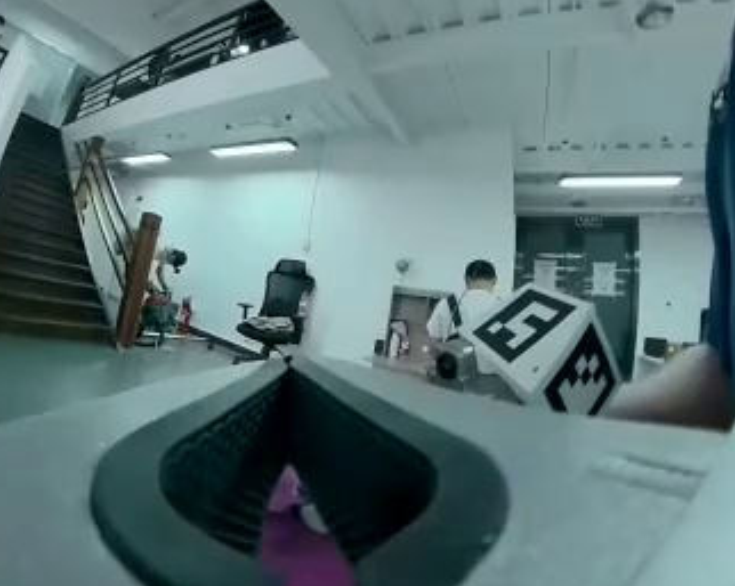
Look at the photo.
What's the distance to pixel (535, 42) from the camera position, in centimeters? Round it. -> 160 centimeters
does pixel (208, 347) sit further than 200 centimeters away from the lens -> yep
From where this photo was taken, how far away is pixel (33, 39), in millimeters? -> 3702 millimeters
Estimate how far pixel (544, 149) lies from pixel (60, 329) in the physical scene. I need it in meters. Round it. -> 4.97 meters
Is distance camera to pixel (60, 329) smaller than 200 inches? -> yep
